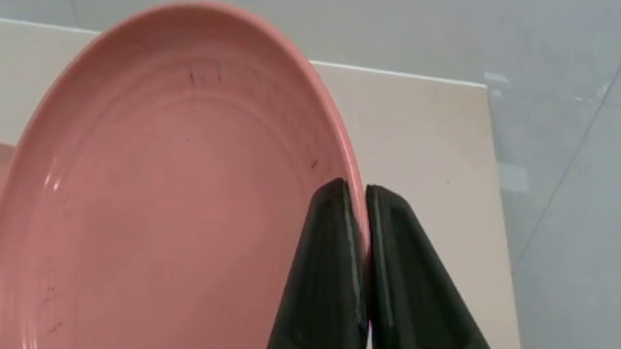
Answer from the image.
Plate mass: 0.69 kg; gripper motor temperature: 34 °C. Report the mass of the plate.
The plate's mass is 0.69 kg.
What's the depth of the spot at (x=406, y=314) in this frame? Tell me briefly.
About 8.4 centimetres from the camera.
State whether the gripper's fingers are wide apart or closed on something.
Closed on something
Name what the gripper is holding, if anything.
The rim of a pink plate
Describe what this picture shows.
A black two-fingered gripper grips the rim of a pink plate above a pale rectangular surface, with glossy grey tiles beyond it.
